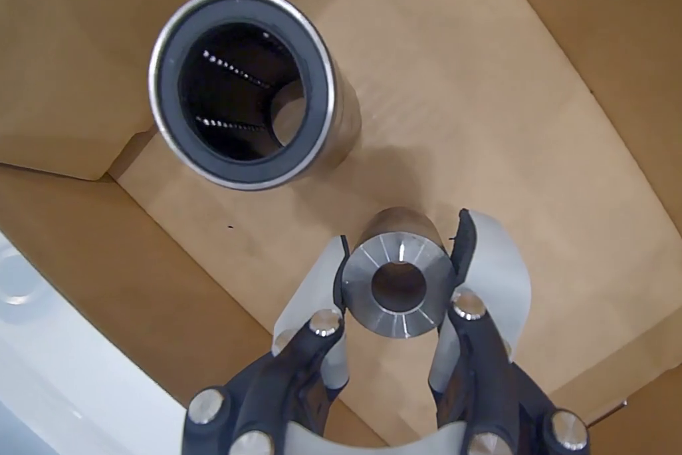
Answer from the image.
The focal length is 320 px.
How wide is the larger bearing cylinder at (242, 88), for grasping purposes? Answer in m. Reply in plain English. The true width of the larger bearing cylinder at (242, 88) is 0.049 m.
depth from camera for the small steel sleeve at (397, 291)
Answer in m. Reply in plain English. Relative to the camera, the small steel sleeve at (397, 291) sits at a depth of 0.109 m.
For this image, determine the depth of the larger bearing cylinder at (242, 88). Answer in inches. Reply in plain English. Looking through the camera, the larger bearing cylinder at (242, 88) is about 4.4 in away.
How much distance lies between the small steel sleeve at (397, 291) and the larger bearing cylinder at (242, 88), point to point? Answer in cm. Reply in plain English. The distance from the small steel sleeve at (397, 291) to the larger bearing cylinder at (242, 88) is 8.9 cm.
